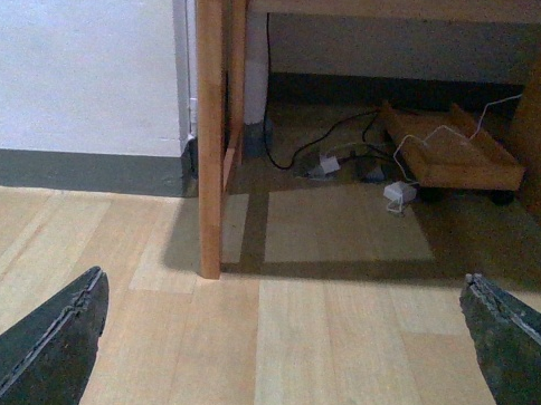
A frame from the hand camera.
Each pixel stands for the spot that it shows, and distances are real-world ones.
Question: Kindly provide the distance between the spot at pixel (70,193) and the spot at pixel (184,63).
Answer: About 0.435 metres.

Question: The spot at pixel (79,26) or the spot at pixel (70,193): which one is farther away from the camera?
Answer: The spot at pixel (70,193).

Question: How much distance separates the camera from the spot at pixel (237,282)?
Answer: About 0.831 metres.

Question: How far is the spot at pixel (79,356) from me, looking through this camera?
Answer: About 0.084 metres.

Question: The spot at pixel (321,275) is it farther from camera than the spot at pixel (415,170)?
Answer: Nope.

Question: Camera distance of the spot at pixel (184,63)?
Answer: About 0.917 metres.

